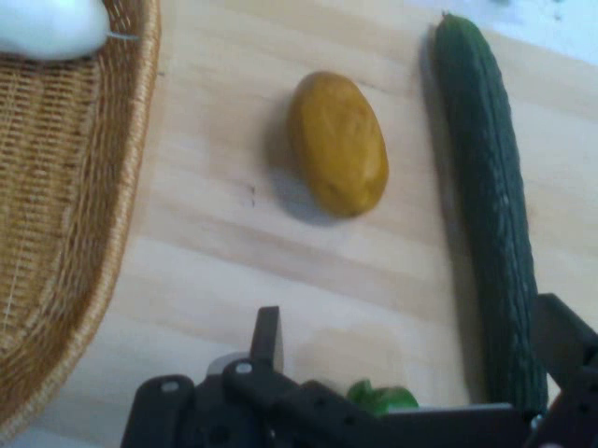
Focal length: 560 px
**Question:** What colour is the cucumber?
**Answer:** Dark green

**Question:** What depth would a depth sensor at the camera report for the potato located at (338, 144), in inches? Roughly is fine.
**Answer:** About 13 in from the camera.

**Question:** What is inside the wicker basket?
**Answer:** A smooth white object with a thin tail is in the wicker basket.

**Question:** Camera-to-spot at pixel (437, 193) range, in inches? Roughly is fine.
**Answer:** Looks like 15 in.

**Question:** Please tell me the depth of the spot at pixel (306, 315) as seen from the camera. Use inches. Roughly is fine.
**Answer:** It's roughly 14 in from the lens.

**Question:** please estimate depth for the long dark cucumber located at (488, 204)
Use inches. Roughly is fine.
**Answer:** 14 in or so.

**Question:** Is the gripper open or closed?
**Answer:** Open

